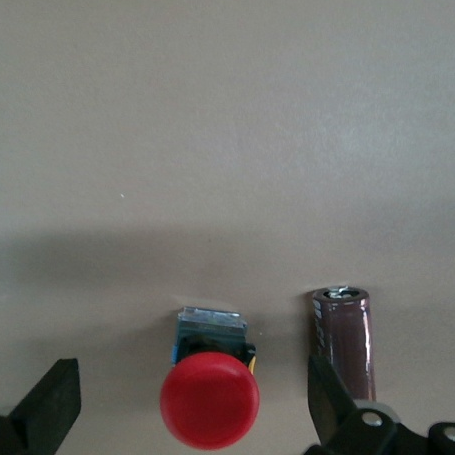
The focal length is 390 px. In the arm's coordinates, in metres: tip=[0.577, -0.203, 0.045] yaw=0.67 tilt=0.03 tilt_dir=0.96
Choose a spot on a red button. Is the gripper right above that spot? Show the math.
Red button: at (208, 399)
Going straight down, the gripper lands at: (195, 365)
Offset right in the image: about 0.005 m
Offset up in the image: about -0.008 m
Image right, in the arm's axes = (cos(yaw), sin(yaw)) = (cos(0.67), sin(0.67)) = (0.784, 0.621)
Image up, in the arm's axes = (-sin(yaw), cos(yaw)) = (-0.621, 0.784)
Move = offset right * image right + offset up * image up = 0.005 * (0.784, 0.621) + (-0.008) * (-0.621, 0.784) = (0.009, -0.003) m
Target = tip + move = (0.577, -0.203) + (0.009, -0.003) = (0.586, -0.206) m
Length of the move = sqrt(0.009^2 + (-0.003)^2) = 0.009 m
Lined up (within 0.02 m)? 0.009 < 0.02, so yes
